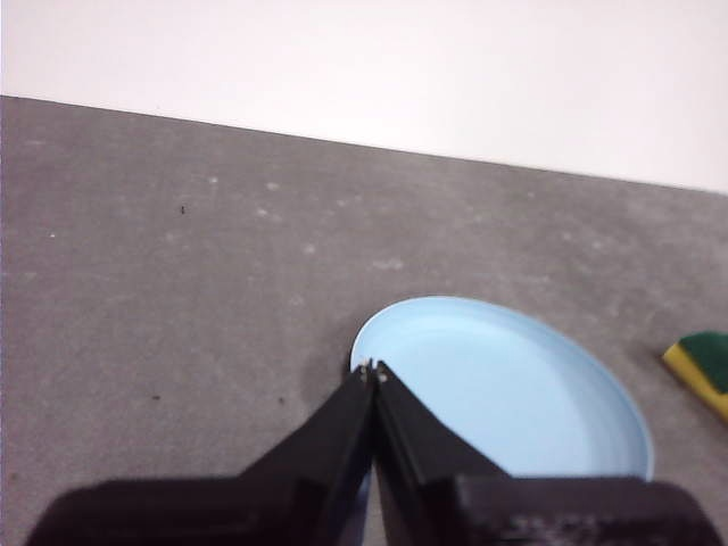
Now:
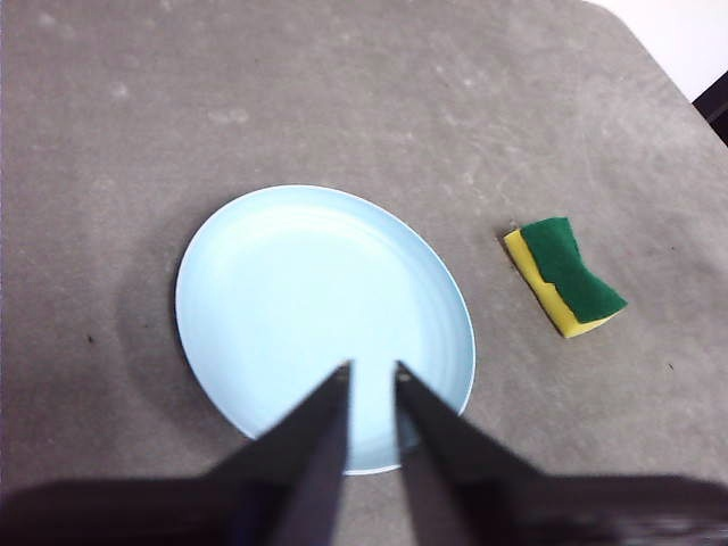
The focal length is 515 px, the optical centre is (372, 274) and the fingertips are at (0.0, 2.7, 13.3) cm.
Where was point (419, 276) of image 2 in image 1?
[572, 377]
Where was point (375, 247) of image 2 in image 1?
[524, 352]
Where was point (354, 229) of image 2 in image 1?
[501, 336]
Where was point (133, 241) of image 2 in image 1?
[316, 337]
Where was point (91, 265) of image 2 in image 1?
[284, 351]
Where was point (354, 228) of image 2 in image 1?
[501, 335]
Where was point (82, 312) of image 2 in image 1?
[276, 381]
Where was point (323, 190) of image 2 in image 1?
[467, 302]
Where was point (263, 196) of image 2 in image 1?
[418, 303]
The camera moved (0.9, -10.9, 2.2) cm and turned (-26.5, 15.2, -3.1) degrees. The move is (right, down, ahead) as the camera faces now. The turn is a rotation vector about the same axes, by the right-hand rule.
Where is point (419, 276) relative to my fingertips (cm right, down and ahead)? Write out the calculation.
Same point in image 1: (572, 377)
Lens distortion: small
Corrected for the turn = (572, 377) rotated by (26.5, -15.2, 3.1) degrees = (427, 141)
Disparity in y = 141 - 276 = -135 px
Pixels from centre = 141 - 274 = -133 px
Depth = (focal length × move down - pixels from centre × move ahead) / disparity = (515 × (-10.9) - (-133) × 2.2) / (-135) = (-5613.5 - (-292.6)) / (-135) = -5320.9 / (-135) = 39.4 cm
Right of the camera = (x - centre x) × depth / focal length = (419 - 372) × 39.4 / 515 = 3.6 cm
Down from the camera = (y - centre y) × depth / focal length = (276 - 274) × 39.4 / 515 = 0.2 cm
Offset = (right, down, depth) - fingertips = (3.6, 0.2, 39.4) - (0.0, 2.7, 13.3) = (3.6, -2.5, 26.1) cm
Between the fingers? no
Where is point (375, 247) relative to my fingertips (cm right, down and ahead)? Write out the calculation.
Same point in image 1: (524, 352)
Lens distortion: small
Corrected for the turn = (524, 352) rotated by (26.5, -15.2, 3.1) degrees = (386, 113)
Disparity in y = 113 - 247 = -134 px
Pixels from centre = 113 - 274 = -161 px
Depth = (focal length × move down - pixels from centre × move ahead) / disparity = (515 × (-10.9) - (-161) × 2.2) / (-134) = (-5613.5 - (-354.2)) / (-134) = -5259.3 / (-134) = 39.2 cm
Right of the camera = (x - centre x) × depth / focal length = (375 - 372) × 39.2 / 515 = 0.2 cm
Down from the camera = (y - centre y) × depth / focal length = (247 - 274) × 39.2 / 515 = -2.1 cm
Offset = (right, down, depth) - fingertips = (0.2, -2.1, 39.2) - (0.0, 2.7, 13.3) = (0.2, -4.8, 25.9) cm
Between the fingers? no
